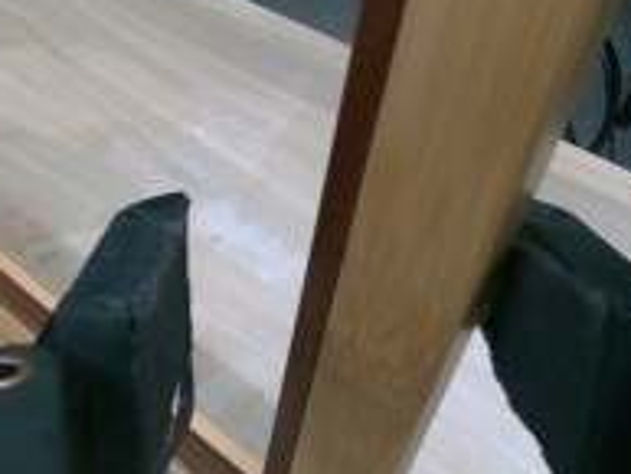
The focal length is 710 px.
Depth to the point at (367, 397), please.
I'd estimate 11.3 cm.
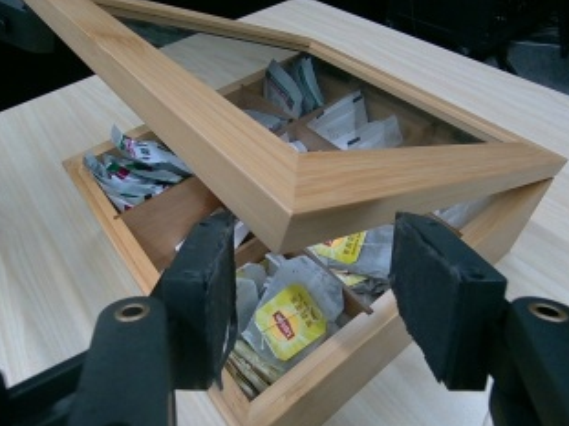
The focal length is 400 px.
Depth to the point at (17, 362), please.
I'd estimate 25.7 cm.
